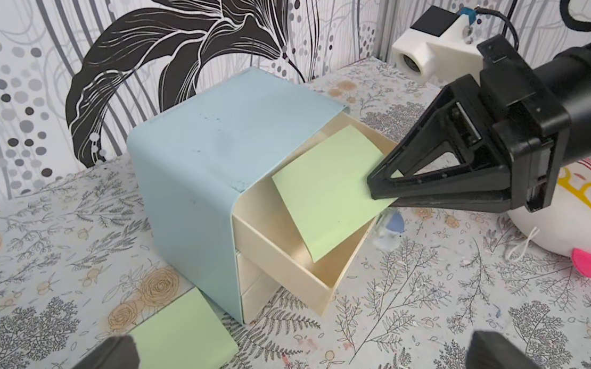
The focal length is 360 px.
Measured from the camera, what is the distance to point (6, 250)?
0.422 m

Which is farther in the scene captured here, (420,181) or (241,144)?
(241,144)

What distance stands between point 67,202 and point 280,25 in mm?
439

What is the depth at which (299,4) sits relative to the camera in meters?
0.651

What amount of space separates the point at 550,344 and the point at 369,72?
0.560 m

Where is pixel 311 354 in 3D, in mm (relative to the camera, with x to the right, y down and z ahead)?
(15, 147, 355)

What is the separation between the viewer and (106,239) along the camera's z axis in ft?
1.430

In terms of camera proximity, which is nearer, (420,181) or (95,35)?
(420,181)

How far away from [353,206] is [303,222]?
34 millimetres

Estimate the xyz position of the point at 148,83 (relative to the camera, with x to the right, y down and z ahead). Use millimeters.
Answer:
(-222, -145, 533)

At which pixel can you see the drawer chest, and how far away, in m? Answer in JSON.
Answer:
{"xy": [215, 150], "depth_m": 0.296}

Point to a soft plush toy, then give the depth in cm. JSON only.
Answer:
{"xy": [576, 210], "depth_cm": 40.0}

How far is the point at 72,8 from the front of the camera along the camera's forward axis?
0.423 metres

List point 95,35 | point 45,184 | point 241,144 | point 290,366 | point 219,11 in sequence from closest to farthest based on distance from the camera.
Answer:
point 241,144
point 290,366
point 95,35
point 45,184
point 219,11

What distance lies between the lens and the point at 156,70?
20.96 inches

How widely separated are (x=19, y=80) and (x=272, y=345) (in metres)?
0.412

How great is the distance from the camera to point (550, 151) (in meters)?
0.181

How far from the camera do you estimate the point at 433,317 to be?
38.3 cm

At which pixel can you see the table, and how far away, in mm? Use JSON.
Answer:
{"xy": [498, 320], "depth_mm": 384}

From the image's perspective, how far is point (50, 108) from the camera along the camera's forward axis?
0.463m
